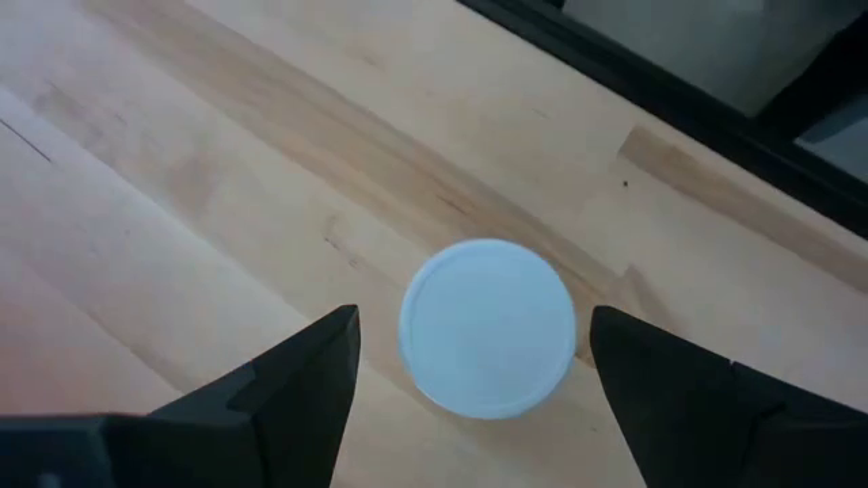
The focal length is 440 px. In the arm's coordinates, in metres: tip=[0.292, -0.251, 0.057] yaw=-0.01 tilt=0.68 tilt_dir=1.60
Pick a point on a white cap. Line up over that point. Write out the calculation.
White cap: pixel (486, 330)
Going straight down, the gripper lands at: (478, 324)
Error right in the image ≈ 0.000 m
Error up in the image ≈ -0.004 m
Image right, in the arm's axes = (cos(yaw), sin(yaw)) = (cos(-0.01), sin(-0.01)) = (1.000, -0.010)
Image up, in the arm's axes = (-sin(yaw), cos(yaw)) = (0.010, 1.000)
Move = error right * image right + error up * image up = 0.000 * (1.000, -0.010) + (-0.004) * (0.010, 1.000) = (0.000, -0.004) m
New position = tip + move = (0.292, -0.251) + (0.000, -0.004) = (0.292, -0.255) m
Length of the move = sqrt(0.000^2 + (-0.004)^2) = 0.004 m
Lined up to begin with (within 0.02 m)? 0.004 < 0.02, so yes
